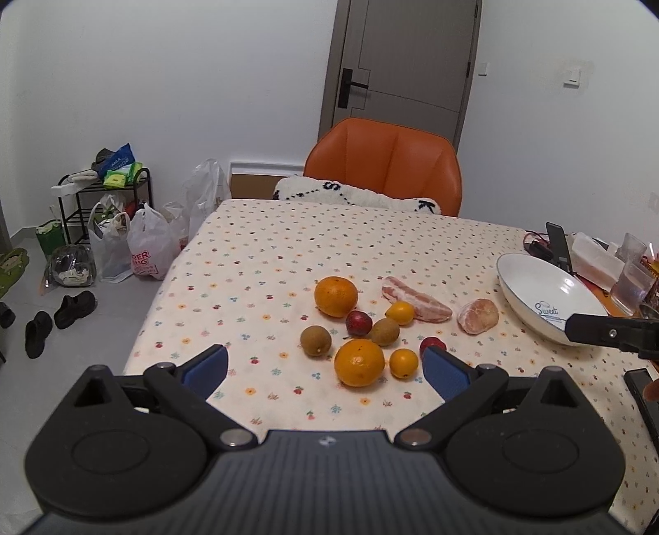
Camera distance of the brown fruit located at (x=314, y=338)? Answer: About 248 mm.
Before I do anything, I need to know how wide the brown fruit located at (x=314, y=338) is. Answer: I'd say 26 mm.
